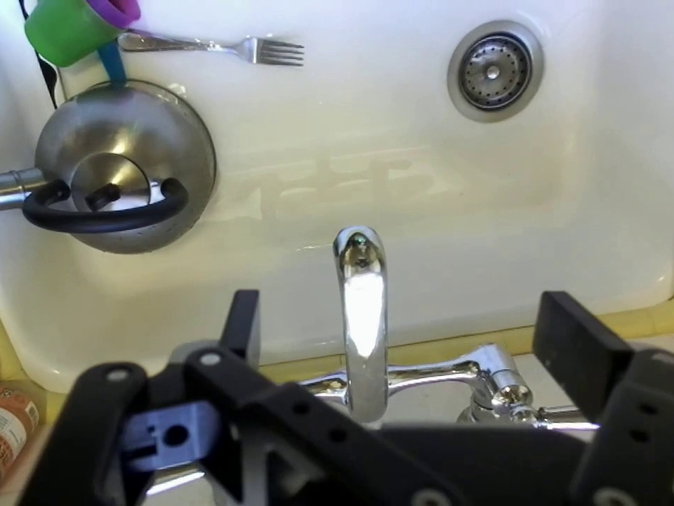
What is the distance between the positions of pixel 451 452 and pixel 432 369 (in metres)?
0.324

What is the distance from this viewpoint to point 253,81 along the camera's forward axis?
1.946ft

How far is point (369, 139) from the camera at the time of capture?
2.080 ft

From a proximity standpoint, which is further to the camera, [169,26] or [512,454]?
[169,26]

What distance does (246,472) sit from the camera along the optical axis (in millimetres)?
97

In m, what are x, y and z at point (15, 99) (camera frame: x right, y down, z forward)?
(-0.359, -0.171, 0.551)

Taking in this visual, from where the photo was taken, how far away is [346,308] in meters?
0.301

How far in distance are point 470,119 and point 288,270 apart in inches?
11.49

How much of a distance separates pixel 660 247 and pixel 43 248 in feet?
2.217

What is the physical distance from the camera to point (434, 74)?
2.001 feet

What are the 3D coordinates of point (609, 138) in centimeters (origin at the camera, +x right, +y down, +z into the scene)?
(30.8, -13.1, 61.2)

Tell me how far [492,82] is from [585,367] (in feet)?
1.794

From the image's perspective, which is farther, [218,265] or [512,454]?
[218,265]

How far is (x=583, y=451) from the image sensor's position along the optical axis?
8.8 centimetres

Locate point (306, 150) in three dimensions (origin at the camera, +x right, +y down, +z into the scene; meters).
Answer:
(-0.038, -0.126, 0.632)

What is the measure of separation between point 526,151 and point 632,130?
11.2cm

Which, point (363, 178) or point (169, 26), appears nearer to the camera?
point (169, 26)

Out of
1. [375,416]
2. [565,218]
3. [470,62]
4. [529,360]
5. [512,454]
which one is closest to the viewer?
[512,454]

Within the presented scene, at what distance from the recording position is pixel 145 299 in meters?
0.659

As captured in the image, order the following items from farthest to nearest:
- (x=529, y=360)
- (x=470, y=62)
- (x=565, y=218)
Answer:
(x=565, y=218)
(x=470, y=62)
(x=529, y=360)

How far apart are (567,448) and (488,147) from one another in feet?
1.957

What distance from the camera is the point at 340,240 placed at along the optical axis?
0.298 m

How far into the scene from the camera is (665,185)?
21.68 inches
